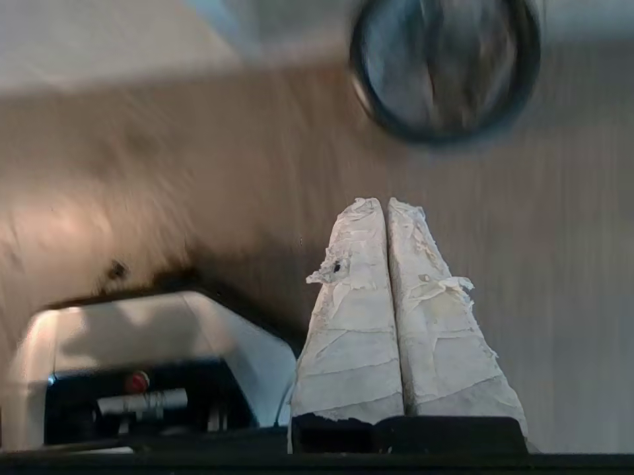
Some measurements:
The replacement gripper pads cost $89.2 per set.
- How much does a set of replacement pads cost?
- A set of replacement pads costs $89.2.
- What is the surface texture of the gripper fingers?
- Wrinkled, with torn, frayed edges
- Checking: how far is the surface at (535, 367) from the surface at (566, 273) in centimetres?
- around 20.5 cm
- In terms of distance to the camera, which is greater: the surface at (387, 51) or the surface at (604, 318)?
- the surface at (604, 318)
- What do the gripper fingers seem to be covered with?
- They seem to be wrapped in pale tape.
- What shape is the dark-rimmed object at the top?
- It looks round.
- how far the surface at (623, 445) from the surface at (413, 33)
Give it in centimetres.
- around 92.3 cm
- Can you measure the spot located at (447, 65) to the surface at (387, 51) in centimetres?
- around 10.0 cm
